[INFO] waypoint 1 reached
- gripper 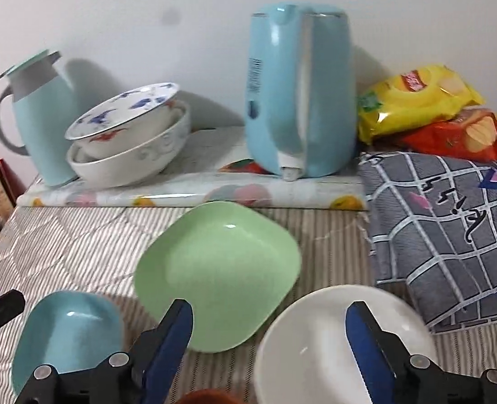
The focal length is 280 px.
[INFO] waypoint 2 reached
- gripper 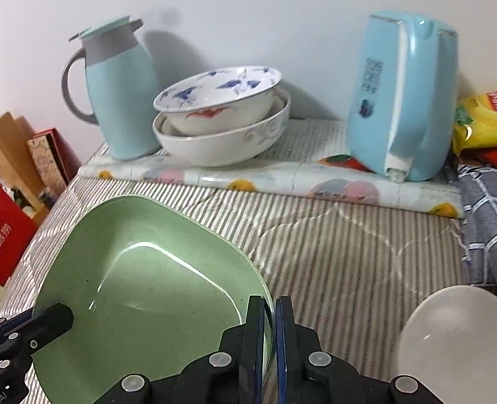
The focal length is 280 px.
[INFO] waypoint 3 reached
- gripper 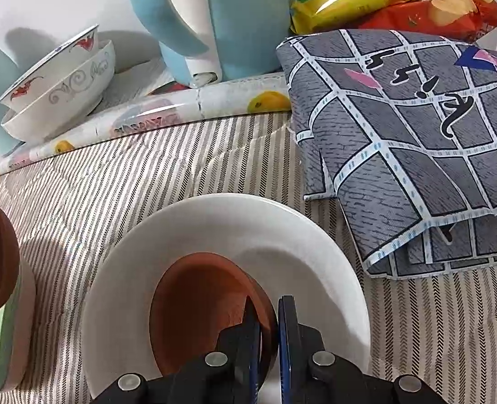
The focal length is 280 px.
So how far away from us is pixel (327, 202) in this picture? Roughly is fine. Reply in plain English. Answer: Close to 0.18 m.
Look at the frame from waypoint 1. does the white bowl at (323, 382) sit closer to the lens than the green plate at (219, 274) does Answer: yep
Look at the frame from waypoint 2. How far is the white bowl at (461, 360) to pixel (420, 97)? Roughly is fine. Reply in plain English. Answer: approx 0.23 m
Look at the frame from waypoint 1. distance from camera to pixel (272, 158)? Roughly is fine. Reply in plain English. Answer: Depth: 0.32 m.
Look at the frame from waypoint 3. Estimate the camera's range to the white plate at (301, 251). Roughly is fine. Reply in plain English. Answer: 0.11 m from the camera.
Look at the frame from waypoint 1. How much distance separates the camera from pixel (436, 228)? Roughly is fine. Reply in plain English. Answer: Pixel (436, 228) sits about 0.21 m away.
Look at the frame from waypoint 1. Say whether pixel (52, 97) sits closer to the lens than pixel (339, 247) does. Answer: nope
